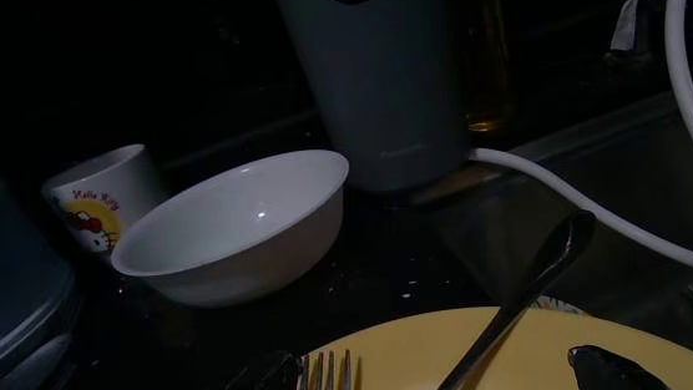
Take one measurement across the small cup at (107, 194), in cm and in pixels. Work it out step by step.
True size ≈ 7.6 cm
Opposite edges: (67, 226), (150, 162)
Size in the image = √((150 − 67)² + (226 − 162)²) = 105 px
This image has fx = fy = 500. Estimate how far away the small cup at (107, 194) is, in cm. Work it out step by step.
Depth = focal length × true size ÷ size in the image = 500 × 7.6 ÷ 105 = 36.2 cm
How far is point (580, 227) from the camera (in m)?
0.221
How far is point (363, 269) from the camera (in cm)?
29.3
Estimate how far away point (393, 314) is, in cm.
25.1
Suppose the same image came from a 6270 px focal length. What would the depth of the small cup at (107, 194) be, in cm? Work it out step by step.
Depth = focal length × true size ÷ size in the image = 6270 × 7.6 ÷ 105 = 453.8 cm
